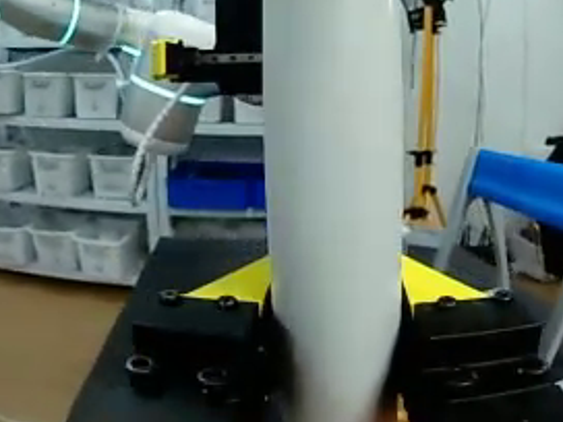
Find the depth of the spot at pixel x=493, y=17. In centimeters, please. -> I'd say 258.4 centimeters.
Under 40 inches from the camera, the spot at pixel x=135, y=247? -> Nope
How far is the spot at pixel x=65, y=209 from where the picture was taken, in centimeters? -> I'd say 251.4 centimeters.
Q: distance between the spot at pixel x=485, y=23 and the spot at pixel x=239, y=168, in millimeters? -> Looks like 1942 millimeters.
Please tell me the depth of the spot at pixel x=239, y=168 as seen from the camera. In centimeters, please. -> Estimated at 261.8 centimeters.
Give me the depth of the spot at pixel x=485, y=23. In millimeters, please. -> The depth is 2577 millimeters.
